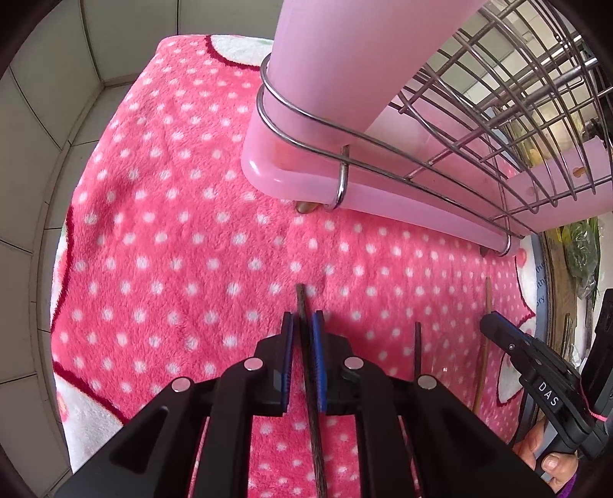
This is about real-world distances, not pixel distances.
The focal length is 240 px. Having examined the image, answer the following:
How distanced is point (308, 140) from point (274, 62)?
0.042m

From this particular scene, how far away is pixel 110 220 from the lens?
10.4 cm

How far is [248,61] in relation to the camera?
0.473 ft

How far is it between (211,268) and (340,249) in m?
0.077

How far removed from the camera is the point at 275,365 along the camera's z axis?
8.1 centimetres

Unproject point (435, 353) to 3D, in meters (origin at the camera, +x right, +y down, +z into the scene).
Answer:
(0.101, 0.072, 0.152)

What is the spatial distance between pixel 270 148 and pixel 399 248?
11.0 centimetres

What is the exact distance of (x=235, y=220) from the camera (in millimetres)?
128

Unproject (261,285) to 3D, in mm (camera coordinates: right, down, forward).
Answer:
(-24, 14, 126)

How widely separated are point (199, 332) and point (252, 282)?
0.040 meters

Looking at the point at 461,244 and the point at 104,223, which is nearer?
the point at 104,223

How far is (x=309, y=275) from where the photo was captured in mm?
135

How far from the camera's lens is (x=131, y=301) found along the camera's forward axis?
0.101m

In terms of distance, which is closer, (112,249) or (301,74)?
(301,74)

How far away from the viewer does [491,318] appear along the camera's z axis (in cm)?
15.1

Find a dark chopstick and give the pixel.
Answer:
(312, 387)

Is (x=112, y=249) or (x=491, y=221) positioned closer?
(x=112, y=249)

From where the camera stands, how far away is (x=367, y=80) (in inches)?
2.53
